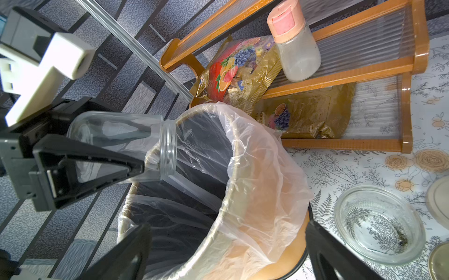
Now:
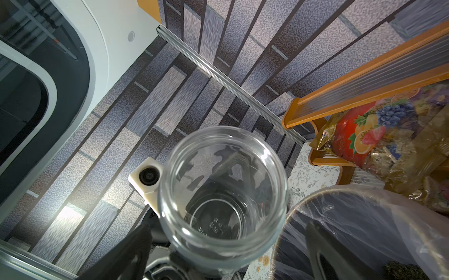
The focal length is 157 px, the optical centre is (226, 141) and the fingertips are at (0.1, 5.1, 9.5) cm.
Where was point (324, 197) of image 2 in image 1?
[183, 124]
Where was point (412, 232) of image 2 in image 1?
[225, 120]
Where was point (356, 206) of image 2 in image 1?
[209, 127]
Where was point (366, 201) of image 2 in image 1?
[209, 116]
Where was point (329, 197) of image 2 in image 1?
[188, 122]
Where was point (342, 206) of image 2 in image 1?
[200, 130]
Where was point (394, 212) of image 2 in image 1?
[220, 111]
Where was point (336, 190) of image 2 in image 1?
[191, 112]
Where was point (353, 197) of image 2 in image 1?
[203, 116]
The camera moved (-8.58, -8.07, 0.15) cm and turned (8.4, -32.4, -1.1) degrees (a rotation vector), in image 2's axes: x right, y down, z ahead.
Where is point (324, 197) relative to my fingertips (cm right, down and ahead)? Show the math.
Same point in image 1: (183, 124)
Lens distortion: small, but non-square pixels can throw off triangulation
Depth ≈ 28.2 cm
Right of the camera ≈ 17.5 cm
Down from the camera ≈ 9.5 cm
Offset = (right, down, depth) - fingertips = (17.5, 9.5, 28.2) - (0.1, 5.1, 9.5) = (17.4, 4.4, 18.7) cm
Would the fingertips close on that exact spot? no
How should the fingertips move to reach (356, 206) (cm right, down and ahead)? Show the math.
Same point in image 1: (209, 127)
Lens distortion: small, but non-square pixels can throw off triangulation
Depth ≈ 25.0 cm
Right of the camera ≈ 20.8 cm
Down from the camera ≈ 9.7 cm
Offset = (right, down, depth) - fingertips = (20.8, 9.7, 25.0) - (0.1, 5.1, 9.5) = (20.7, 4.6, 15.5) cm
Would the fingertips close on that exact spot? no
